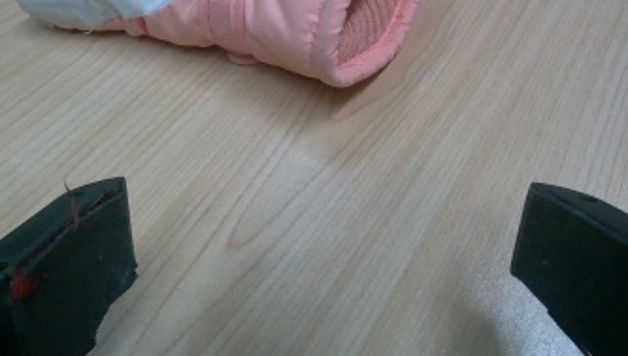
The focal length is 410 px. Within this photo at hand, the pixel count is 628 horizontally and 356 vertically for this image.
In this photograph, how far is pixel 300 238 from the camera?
0.124 m

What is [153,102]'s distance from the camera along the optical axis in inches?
6.51

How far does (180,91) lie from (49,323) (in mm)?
123

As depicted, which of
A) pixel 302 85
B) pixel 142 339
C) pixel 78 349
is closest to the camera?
pixel 78 349

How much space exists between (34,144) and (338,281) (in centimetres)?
13.3

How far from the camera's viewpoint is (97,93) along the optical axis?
17.2 cm

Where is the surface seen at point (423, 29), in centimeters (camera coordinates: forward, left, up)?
(17.9, -4.6, 6.4)

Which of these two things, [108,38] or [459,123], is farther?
[108,38]

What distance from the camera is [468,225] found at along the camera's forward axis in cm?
12.3

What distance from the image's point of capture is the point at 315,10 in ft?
0.434

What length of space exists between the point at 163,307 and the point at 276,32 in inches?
3.81

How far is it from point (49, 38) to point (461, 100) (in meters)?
0.199

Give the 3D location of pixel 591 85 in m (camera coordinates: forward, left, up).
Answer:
(0.152, -0.098, 0.033)

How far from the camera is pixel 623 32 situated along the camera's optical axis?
167 millimetres

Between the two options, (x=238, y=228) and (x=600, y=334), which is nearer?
(x=600, y=334)

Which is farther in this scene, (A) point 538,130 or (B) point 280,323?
(A) point 538,130

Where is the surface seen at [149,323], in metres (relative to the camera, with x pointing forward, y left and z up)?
(0.111, 0.046, -0.041)

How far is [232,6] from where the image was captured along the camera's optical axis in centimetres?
14.8

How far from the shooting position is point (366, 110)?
15.3 cm

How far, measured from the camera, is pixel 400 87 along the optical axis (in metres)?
0.159

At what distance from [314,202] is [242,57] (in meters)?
0.079

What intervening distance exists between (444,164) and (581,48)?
0.081 m

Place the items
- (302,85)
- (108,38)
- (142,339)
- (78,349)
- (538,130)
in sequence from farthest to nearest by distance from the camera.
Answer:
(108,38), (302,85), (538,130), (142,339), (78,349)
